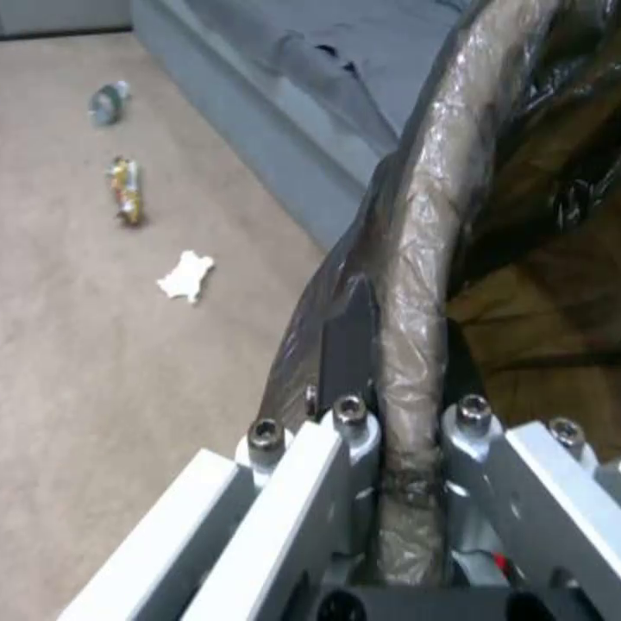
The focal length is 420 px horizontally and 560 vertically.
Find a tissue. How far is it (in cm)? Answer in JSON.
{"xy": [187, 275], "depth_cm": 80.5}
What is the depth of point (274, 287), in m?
0.825
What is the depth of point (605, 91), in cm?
17.3
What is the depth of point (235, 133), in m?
1.066
